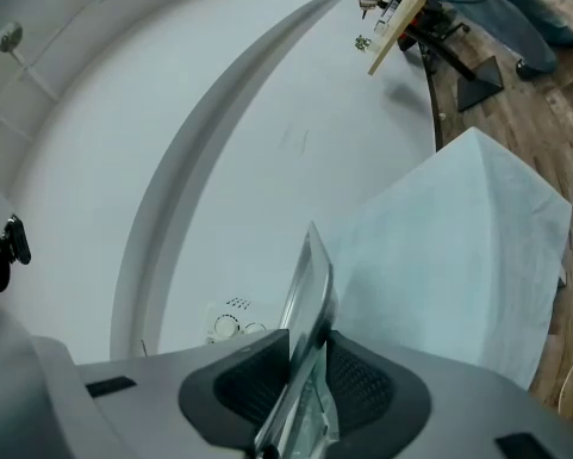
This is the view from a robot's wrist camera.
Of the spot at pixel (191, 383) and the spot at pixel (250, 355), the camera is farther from the spot at pixel (250, 355).
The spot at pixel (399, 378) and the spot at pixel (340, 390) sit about 49 mm from each other.
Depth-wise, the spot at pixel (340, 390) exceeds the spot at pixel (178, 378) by 28 mm.
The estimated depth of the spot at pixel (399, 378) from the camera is 44 mm.
